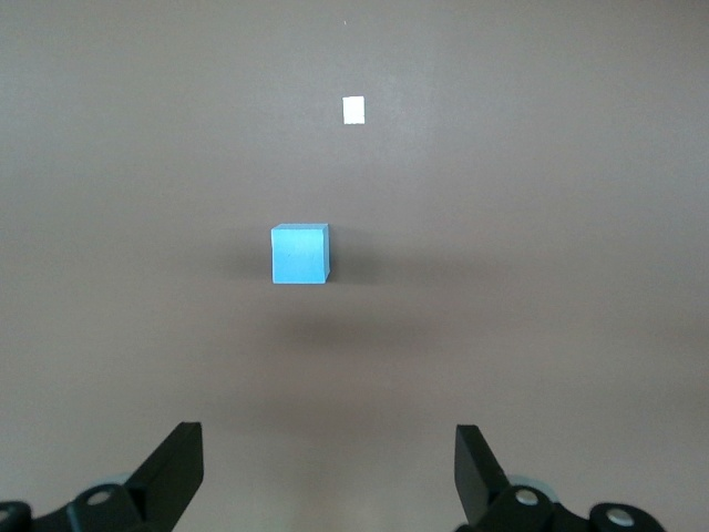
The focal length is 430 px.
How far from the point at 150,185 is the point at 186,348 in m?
0.22

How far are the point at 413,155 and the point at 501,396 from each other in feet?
1.12

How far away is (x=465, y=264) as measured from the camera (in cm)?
54.3

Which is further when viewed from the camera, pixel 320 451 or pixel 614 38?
pixel 320 451

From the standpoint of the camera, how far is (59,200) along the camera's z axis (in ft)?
1.74

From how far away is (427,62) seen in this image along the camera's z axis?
48.8cm

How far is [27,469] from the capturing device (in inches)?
24.56

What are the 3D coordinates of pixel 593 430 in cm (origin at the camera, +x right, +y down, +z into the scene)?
(32.9, 22.4, 59.6)

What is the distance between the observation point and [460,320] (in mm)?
560

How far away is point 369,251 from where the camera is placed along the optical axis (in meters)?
0.54

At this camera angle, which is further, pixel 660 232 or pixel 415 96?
pixel 660 232

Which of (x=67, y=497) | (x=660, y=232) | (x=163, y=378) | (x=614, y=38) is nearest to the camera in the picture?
(x=614, y=38)

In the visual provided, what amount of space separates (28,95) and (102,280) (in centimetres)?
23.2

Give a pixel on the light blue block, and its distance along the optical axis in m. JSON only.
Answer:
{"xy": [300, 253], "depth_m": 0.481}

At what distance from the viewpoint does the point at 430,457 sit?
0.61m

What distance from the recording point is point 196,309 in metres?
0.56

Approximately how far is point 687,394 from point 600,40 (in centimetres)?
47.3

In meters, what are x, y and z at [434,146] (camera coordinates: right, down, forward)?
(0.091, -0.147, 0.510)
